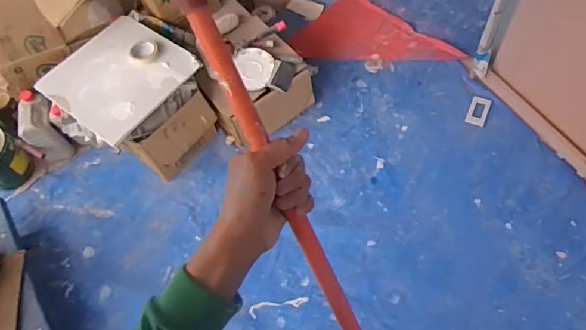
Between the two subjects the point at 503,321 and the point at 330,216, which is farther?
the point at 330,216

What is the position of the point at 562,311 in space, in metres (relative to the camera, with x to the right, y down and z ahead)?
(0.806, 0.434, 1.407)

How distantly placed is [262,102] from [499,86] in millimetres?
874

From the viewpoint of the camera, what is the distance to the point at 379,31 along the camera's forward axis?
1990mm

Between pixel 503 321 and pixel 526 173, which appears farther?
pixel 526 173

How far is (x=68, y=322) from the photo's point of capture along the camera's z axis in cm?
151.6

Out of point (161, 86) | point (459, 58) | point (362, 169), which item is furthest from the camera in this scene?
point (459, 58)

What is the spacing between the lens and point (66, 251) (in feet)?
5.39

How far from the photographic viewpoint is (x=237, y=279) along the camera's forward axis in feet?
1.49

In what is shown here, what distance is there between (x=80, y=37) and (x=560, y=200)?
5.771 ft

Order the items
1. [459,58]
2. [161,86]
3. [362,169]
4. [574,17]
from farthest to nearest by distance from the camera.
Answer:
[459,58]
[362,169]
[161,86]
[574,17]

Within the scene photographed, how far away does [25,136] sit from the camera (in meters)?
1.64

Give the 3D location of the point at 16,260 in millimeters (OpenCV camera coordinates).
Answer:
(-826, 284, 1490)

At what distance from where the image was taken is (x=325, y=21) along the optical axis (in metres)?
2.06

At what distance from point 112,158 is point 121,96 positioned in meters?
0.35

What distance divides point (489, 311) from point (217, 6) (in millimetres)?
1423

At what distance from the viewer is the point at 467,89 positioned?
5.974ft

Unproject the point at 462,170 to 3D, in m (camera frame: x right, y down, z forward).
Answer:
(0.598, 0.020, 1.653)

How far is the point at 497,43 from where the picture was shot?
5.332ft

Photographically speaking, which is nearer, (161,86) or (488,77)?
(161,86)

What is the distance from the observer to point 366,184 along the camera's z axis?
5.579ft

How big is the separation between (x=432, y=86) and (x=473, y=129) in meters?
0.26

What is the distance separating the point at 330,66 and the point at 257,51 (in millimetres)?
369
